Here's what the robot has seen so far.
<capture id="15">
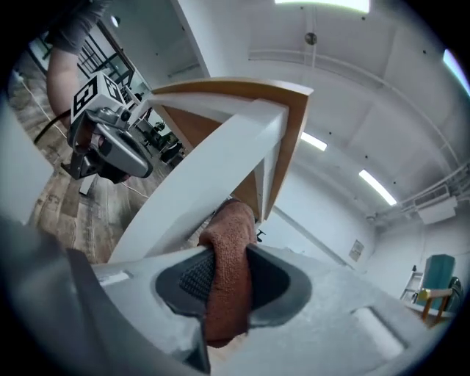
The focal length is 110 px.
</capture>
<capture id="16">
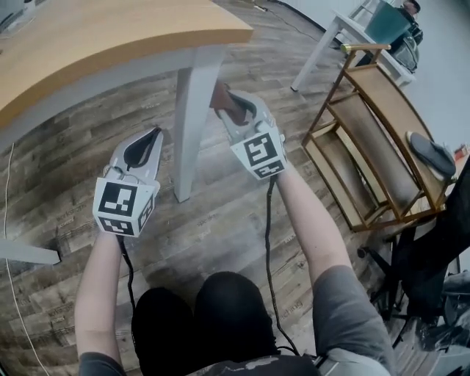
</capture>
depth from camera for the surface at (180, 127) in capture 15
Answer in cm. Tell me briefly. Around 59 cm.
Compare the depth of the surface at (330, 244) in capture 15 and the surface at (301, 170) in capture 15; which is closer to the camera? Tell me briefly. That's the surface at (330, 244) in capture 15.
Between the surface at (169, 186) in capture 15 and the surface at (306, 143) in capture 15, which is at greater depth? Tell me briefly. The surface at (306, 143) in capture 15, by depth.
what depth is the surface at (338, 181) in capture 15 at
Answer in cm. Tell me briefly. Roughly 256 cm from the viewpoint.
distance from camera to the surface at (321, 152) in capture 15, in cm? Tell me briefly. Maybe 259 cm.
